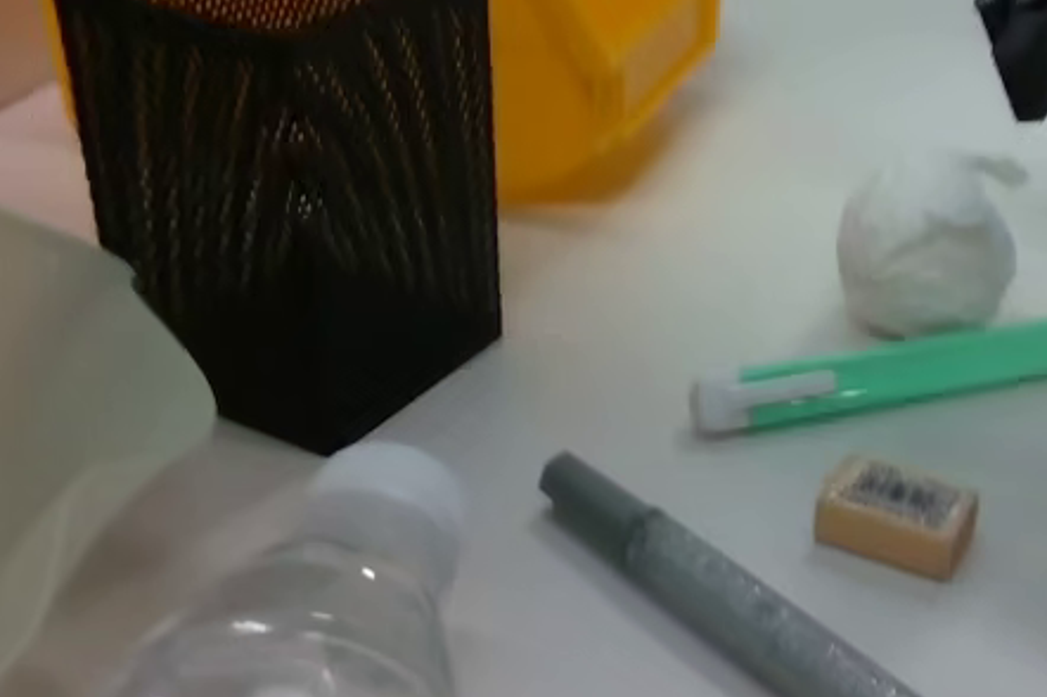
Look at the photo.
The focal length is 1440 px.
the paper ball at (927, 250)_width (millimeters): 48
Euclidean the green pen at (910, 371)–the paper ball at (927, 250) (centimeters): 3
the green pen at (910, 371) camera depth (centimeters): 38
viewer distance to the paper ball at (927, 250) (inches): 15
